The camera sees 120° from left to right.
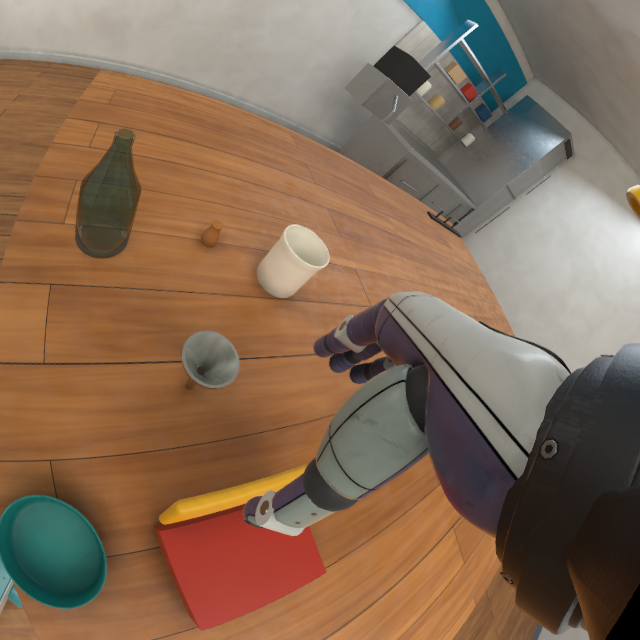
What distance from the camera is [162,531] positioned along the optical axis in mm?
254

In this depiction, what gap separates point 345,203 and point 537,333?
383.8cm

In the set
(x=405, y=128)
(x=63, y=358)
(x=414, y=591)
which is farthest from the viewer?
(x=405, y=128)

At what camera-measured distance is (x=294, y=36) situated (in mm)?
2273

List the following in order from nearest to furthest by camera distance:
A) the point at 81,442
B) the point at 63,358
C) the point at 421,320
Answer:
the point at 421,320, the point at 81,442, the point at 63,358

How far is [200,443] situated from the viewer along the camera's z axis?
0.391 metres

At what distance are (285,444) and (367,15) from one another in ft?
13.143

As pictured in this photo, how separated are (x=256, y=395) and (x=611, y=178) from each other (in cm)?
503.5

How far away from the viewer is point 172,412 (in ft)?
1.273

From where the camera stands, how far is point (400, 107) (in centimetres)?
224.8

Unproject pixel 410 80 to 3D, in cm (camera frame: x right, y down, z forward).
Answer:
(79.4, -210.0, 201.6)

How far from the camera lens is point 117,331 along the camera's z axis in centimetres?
38.7

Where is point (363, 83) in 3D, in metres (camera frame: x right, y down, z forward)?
(0.387, -2.103, 2.127)

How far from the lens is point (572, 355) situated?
3.097 m

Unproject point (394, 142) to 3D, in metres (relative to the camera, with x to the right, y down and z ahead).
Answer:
(0.756, -1.802, 2.676)

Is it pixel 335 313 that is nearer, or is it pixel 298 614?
pixel 298 614

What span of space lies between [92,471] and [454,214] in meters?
4.411

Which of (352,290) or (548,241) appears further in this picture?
(548,241)

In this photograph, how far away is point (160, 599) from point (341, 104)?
4.443 m

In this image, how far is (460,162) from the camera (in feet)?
12.518

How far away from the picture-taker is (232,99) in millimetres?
2755

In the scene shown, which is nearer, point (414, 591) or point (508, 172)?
point (414, 591)

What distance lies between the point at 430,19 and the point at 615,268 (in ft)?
12.801
